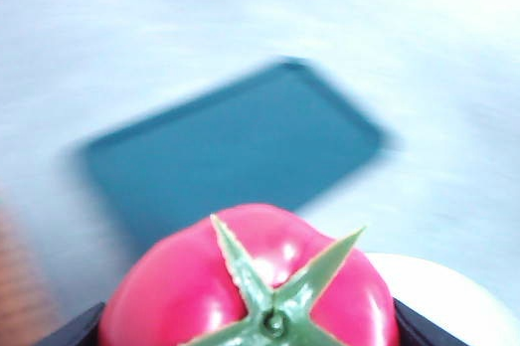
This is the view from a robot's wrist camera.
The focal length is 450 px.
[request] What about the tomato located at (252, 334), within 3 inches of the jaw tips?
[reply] Yep.
